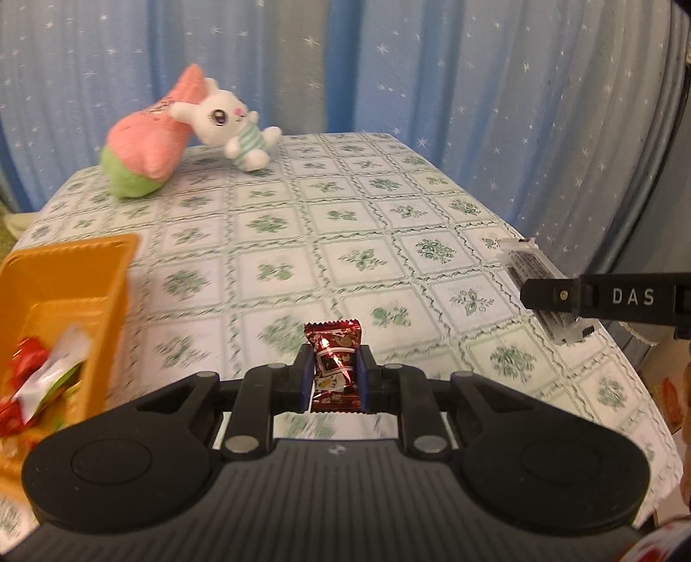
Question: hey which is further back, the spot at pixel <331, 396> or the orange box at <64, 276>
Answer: orange box at <64, 276>

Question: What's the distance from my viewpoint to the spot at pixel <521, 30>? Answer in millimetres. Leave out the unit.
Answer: 548

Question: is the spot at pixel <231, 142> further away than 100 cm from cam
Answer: no

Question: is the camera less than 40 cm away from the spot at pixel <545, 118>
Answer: no

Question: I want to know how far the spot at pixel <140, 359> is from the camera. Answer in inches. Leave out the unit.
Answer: 9.9

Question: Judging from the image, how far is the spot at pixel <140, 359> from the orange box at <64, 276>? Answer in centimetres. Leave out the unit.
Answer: 15.2

